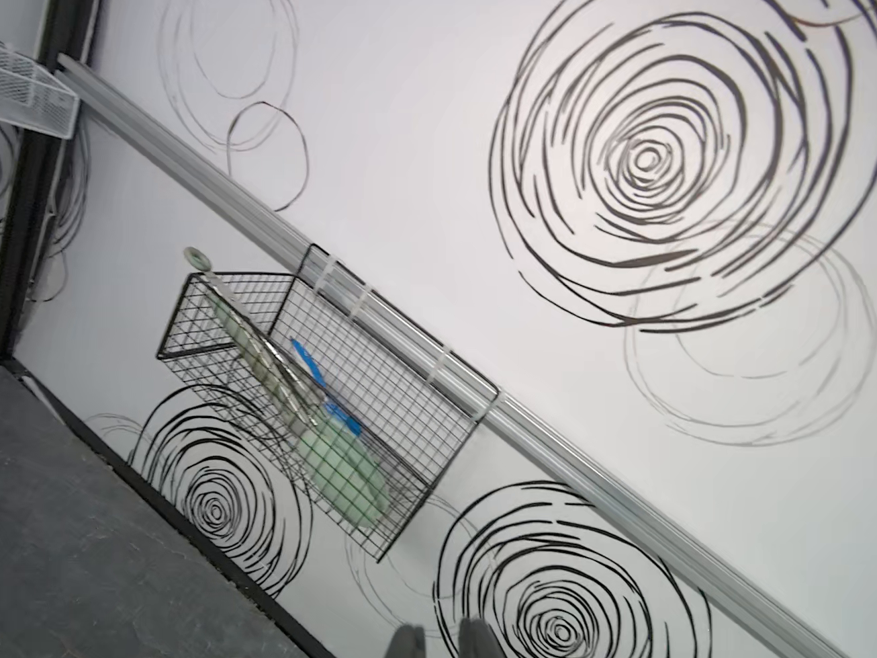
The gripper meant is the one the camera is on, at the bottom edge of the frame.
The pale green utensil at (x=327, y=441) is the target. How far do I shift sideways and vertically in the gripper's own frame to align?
Left 9.1 centimeters and down 12.1 centimeters.
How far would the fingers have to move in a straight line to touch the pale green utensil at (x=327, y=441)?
~29.7 centimeters.
